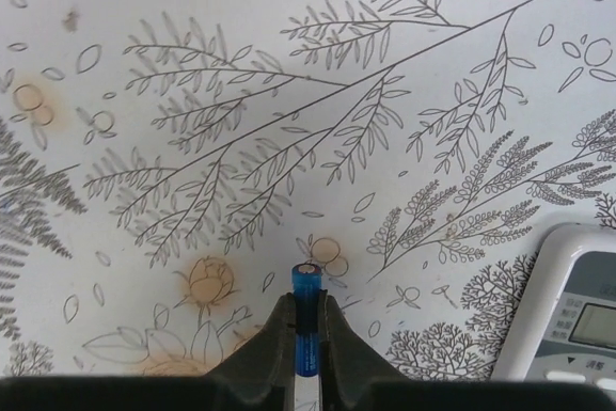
Straight-line range from the fingertips to the blue battery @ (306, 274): 0.5 in.
